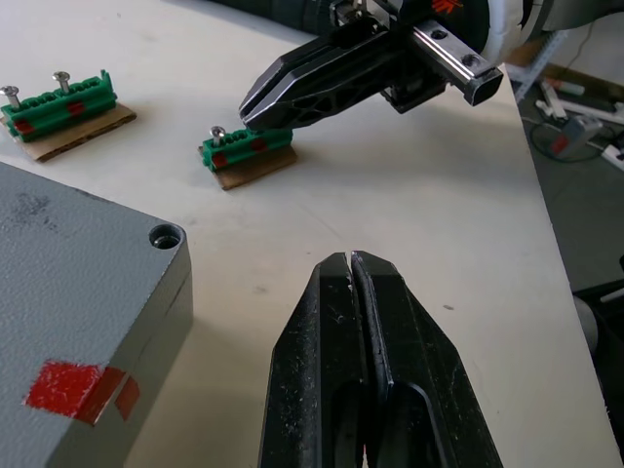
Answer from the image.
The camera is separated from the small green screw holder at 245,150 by 18.4 centimetres.
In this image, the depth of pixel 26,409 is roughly 7.1 centimetres.
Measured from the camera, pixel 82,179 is 16.9 centimetres away.
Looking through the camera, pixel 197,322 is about 14.1 centimetres away.
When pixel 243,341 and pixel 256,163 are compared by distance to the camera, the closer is pixel 243,341.
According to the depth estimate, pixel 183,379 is 12.9 centimetres from the camera.
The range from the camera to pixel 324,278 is 7.9 centimetres.
